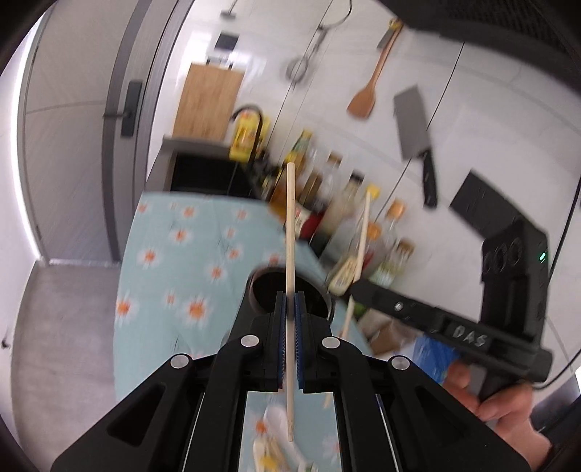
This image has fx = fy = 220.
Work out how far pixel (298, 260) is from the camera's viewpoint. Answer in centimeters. ~57.5 centimeters
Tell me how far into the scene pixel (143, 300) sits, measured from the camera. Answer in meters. ~0.320 meters
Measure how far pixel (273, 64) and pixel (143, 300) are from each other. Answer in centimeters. ~107.0 centimeters
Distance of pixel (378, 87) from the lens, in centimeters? ~47.8 centimeters
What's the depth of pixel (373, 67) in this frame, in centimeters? ~48.2 centimeters
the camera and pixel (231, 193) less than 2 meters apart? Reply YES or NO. YES
